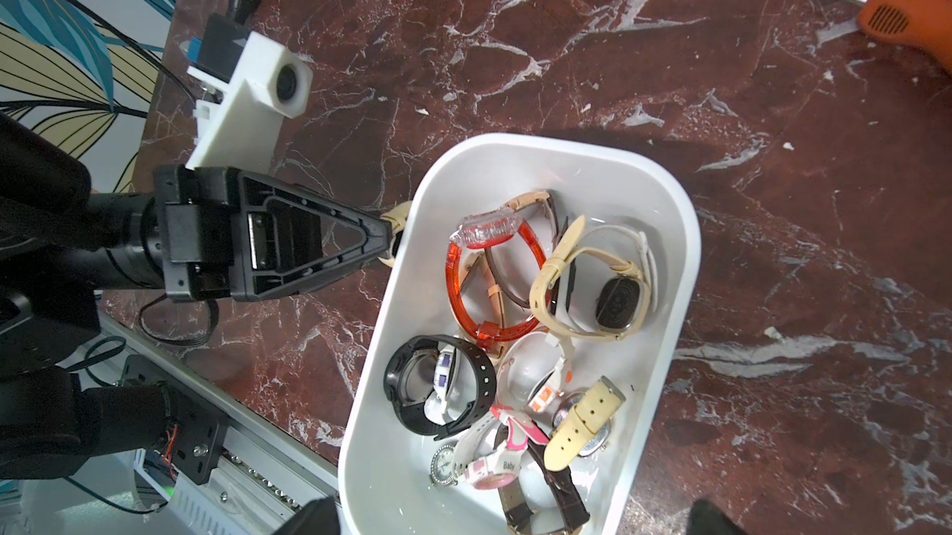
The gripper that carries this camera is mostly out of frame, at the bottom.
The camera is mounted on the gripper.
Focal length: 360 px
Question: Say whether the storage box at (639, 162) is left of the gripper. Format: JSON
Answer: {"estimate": false}

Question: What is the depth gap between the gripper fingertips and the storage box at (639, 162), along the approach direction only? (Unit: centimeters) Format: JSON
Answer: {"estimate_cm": 12.3}

